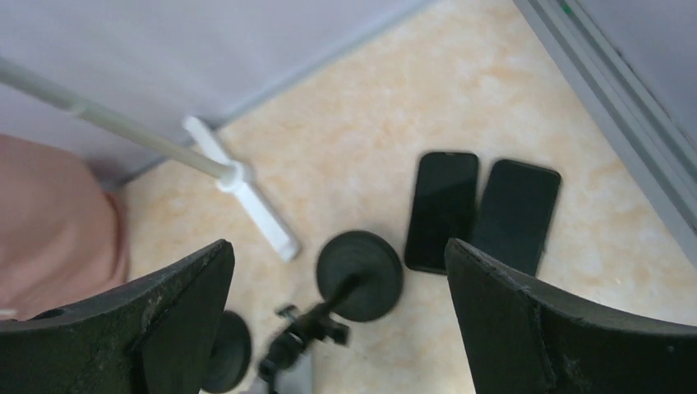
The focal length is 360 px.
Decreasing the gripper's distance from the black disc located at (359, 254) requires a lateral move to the right.
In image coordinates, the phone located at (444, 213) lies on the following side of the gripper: right.
